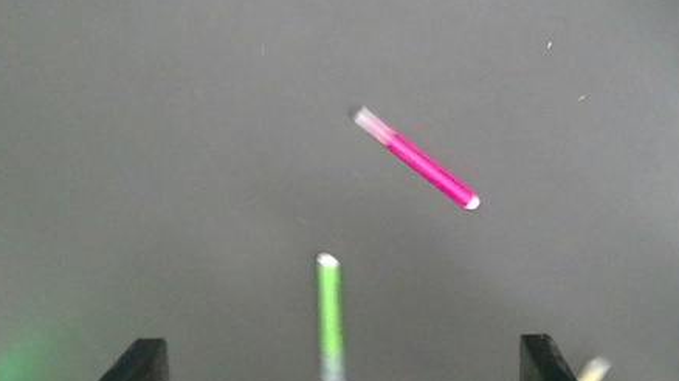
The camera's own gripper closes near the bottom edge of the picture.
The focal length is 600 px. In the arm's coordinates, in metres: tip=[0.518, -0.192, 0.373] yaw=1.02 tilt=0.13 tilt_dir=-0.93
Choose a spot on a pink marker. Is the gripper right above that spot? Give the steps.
Pink marker: at (368, 120)
Going straight down, the gripper lands at: (392, 132)
Offset right in the picture ≈ -0.022 m
Offset up in the picture ≈ 0.012 m
Picture right, in the arm's axes = (cos(yaw), sin(yaw)) = (cos(1.02), sin(1.02)) = (0.523, 0.852)
Picture up, in the arm's axes = (-sin(yaw), cos(yaw)) = (-0.852, 0.523)
Move = offset right × picture right + offset up × picture up = -0.022 × (0.523, 0.852) + 0.012 × (-0.852, 0.523) = (-0.022, -0.012) m
Goal = tip + move = (0.518, -0.192) + (-0.022, -0.012) = (0.496, -0.204) m
Distance to move = √((-0.022)² + (-0.012)²) = 0.025 m
Lined up (within 0.02 m)? 0.025 ≥ 0.02, so no
